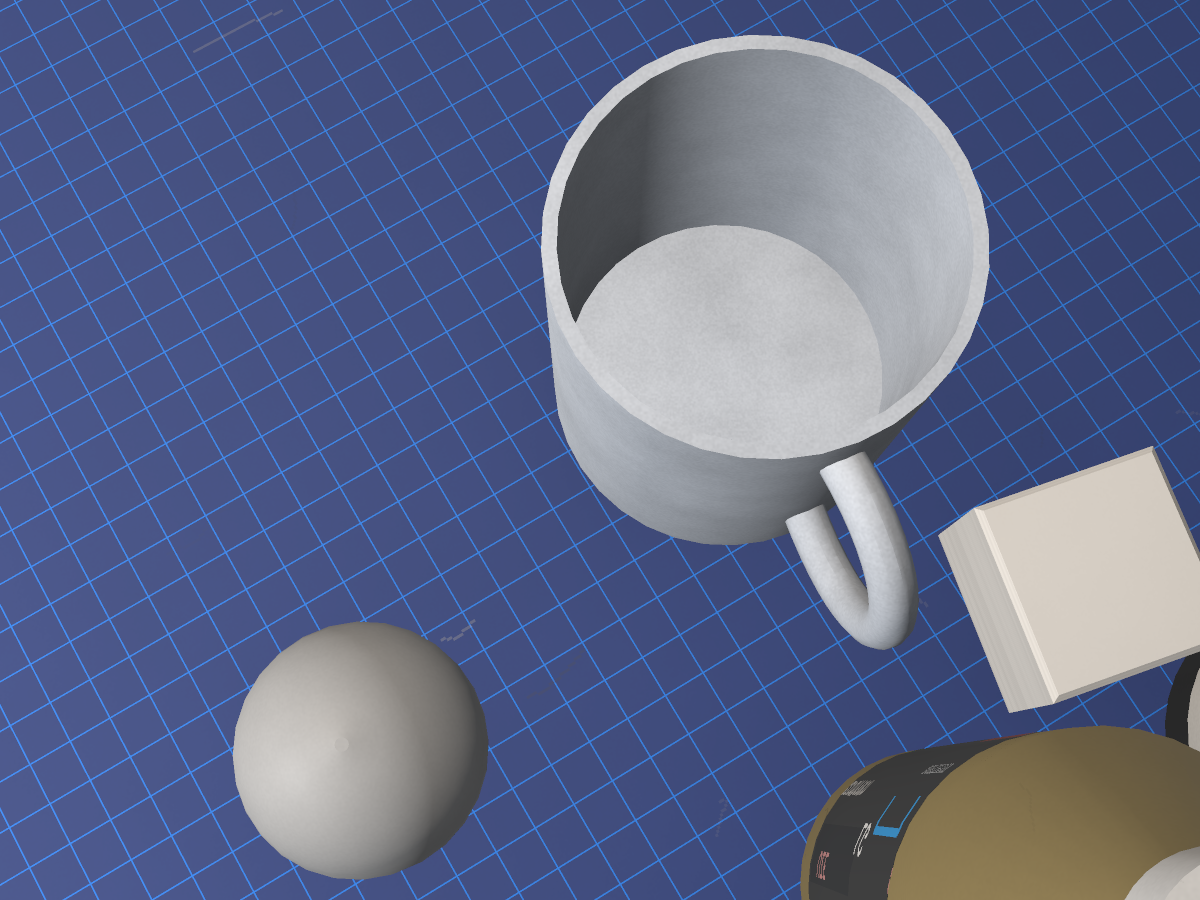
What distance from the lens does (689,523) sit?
0.363 metres

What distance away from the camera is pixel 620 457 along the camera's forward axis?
33.1 centimetres

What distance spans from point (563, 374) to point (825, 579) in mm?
80

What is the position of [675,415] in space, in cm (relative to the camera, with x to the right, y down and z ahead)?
(1.9, -0.9, 38.9)

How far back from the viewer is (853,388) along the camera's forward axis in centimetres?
39.0

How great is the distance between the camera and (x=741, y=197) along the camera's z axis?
1.249 ft

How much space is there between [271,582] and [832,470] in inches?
6.05

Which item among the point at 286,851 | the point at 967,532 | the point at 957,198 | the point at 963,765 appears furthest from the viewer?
the point at 967,532

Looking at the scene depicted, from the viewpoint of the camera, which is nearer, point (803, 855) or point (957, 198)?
point (957, 198)

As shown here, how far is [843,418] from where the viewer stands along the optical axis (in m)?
0.389

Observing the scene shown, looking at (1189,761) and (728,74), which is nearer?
(1189,761)

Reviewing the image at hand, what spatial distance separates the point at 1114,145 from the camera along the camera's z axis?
0.409m

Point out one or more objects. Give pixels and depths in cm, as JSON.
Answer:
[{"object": "ball", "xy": [360, 750], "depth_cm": 31.9}]

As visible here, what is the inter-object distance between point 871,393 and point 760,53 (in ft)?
0.365

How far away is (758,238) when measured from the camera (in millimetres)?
399

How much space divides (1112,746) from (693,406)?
169mm

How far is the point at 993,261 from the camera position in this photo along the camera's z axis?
1.319ft

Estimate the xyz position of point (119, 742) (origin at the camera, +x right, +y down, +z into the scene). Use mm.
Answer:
(-117, 71, 374)
